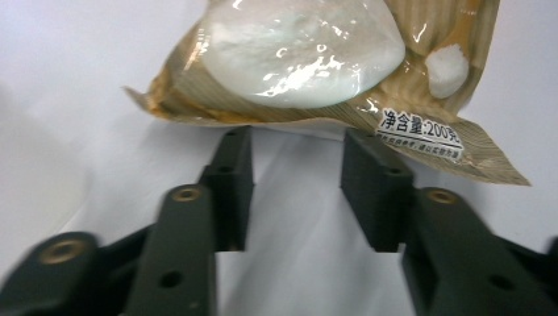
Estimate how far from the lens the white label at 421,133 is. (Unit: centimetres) 10.5 cm
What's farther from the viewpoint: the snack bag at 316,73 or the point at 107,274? The snack bag at 316,73
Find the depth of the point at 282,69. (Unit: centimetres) 11.1 cm
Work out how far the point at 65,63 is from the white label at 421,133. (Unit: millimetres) 180 mm
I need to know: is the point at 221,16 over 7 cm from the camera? Yes
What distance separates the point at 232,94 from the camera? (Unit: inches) 4.4 in
